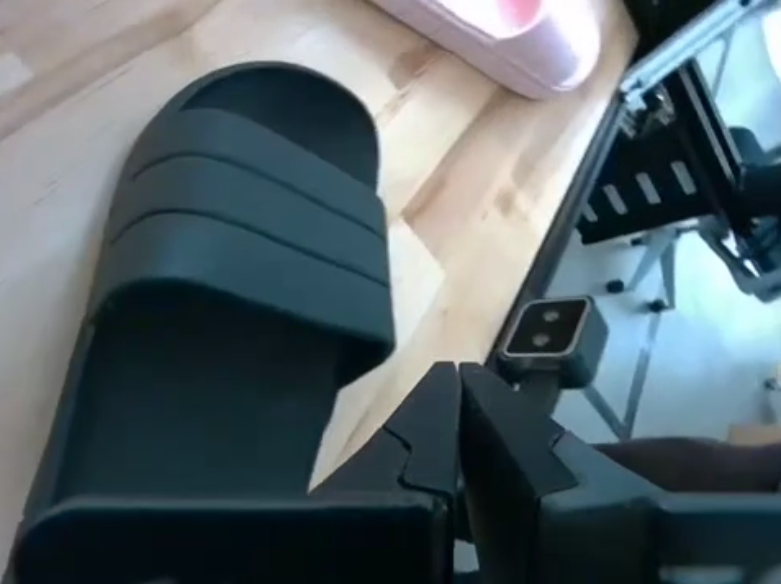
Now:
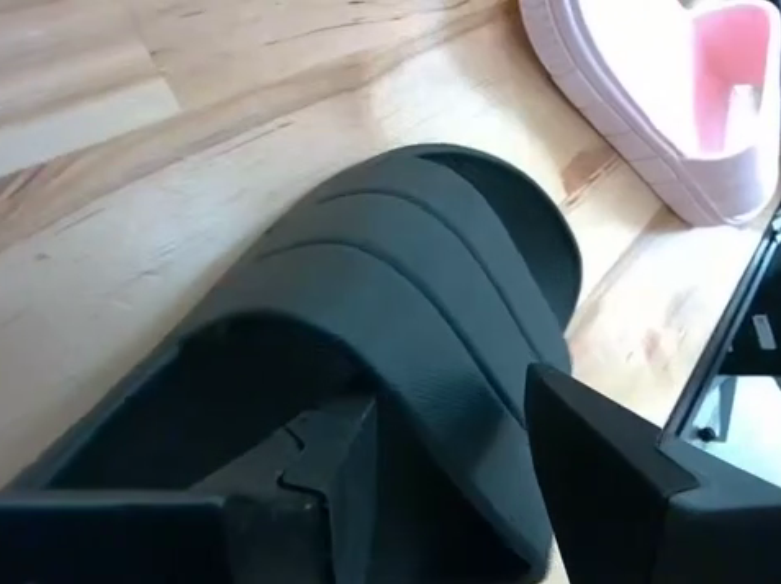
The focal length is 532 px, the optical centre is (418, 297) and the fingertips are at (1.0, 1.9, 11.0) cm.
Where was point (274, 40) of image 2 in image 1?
[97, 5]
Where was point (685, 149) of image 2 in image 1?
[493, 31]
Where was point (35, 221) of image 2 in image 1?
out of view
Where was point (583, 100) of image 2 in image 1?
[395, 7]
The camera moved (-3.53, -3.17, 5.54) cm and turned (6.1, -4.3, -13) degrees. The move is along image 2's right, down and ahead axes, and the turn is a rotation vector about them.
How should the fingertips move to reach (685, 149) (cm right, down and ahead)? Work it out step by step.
Match in image 1: (493, 31)
Lens distortion: small
Corrected for the turn = (493, 31) rotated by (-6.1, 4.3, 13) degrees = (580, 121)
Shift in x = 580 − 685 = -105 px
Pixels from centre = 580 − 418 = 162 px
Depth = (focal length × move right − pixels from centre × move ahead) ÷ shift = (532 × (-3.53) − 162 × 5.54) ÷ (-105) = (-1877.96 − 897.48) ÷ (-105) = -2775.44 ÷ (-105) = 26.4 cm
Right of the camera = (x − centre x) × depth ÷ focal length = (685 − 418) × 26.4 ÷ 532 = 13.2 cm
Down from the camera = (y − centre y) × depth ÷ focal length = (149 − 297) × 26.4 ÷ 532 = -7.3 cm
Offset = (right, down, depth) − fingertips = (13.2, -7.3, 26.4) − (1.0, 1.9, 11.0) = (12.2, -9.2, 15.4) cm
Would closing now pinch that exact spot? no
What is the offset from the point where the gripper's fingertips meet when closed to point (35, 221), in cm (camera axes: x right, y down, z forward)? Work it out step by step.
Match in image 1: out of view, so can't triangulate
Depth ≈ 11.1 cm
Right of the camera = (x − centre x) × depth ÷ focal length = (35 − 418) × 11.1 ÷ 532 = -8.0 cm
Down from the camera = (y − centre y) × depth ÷ focal length = (221 − 297) × 11.1 ÷ 532 = -1.6 cm
Offset = (right, down, depth) − fingertips = (-8.0, -1.6, 11.1) − (1.0, 1.9, 11.0) = (-9.0, -3.5, 0.1) cm
Would closing now pinch that exact spot? no
